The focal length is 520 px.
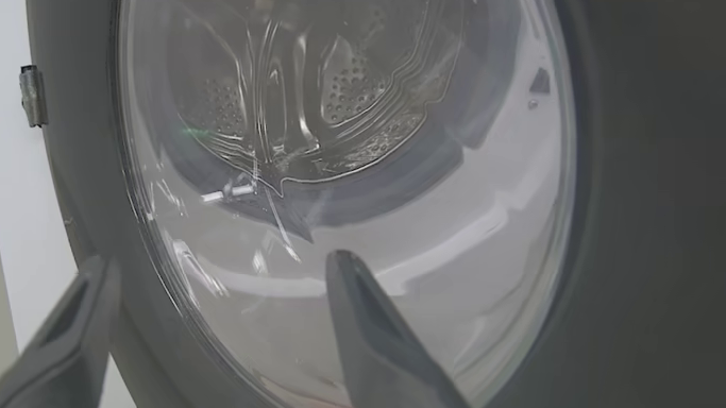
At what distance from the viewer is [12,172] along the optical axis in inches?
16.47

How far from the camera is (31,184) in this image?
0.426 m

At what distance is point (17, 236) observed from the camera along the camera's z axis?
448 mm

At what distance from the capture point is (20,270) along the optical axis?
1.528ft

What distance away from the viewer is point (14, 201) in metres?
0.431

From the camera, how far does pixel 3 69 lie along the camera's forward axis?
1.236 ft
